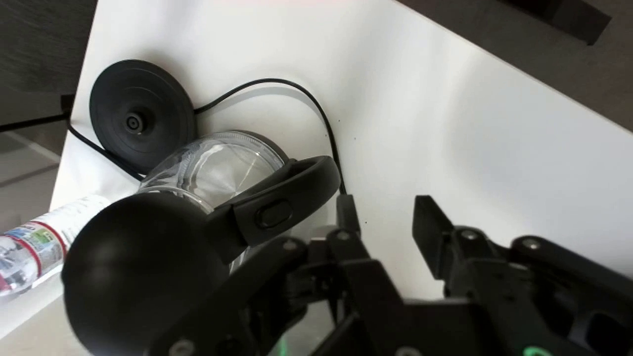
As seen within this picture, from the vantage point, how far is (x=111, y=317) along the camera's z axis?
21.5 cm

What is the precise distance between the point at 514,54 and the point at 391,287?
1.200 metres

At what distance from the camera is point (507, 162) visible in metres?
0.421

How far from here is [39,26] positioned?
3.051ft

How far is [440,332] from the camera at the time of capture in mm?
86

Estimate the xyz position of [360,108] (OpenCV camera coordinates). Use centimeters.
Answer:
(5.1, -8.7, 43.6)

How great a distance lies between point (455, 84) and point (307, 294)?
1.171ft

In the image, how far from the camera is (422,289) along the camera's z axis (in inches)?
19.58

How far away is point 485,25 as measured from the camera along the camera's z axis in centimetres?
106.7

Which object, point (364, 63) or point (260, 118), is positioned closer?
point (364, 63)

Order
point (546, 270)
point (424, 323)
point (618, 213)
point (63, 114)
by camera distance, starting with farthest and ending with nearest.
point (63, 114)
point (618, 213)
point (546, 270)
point (424, 323)

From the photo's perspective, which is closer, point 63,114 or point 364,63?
point 364,63

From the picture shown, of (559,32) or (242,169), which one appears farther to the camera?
(559,32)

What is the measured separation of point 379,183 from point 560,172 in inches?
8.01

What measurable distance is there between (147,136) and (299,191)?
0.308 metres

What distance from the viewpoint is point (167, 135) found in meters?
0.478

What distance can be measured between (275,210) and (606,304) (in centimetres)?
20.7

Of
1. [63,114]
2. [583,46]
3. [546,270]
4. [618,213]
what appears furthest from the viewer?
[63,114]

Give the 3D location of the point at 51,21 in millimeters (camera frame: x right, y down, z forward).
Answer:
(-679, -405, 924)

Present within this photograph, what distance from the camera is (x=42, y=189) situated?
5.161ft

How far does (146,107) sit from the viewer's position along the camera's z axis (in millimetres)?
474

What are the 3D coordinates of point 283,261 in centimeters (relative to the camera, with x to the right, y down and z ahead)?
(-1.1, 2.5, 11.1)

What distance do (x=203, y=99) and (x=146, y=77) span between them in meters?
0.073
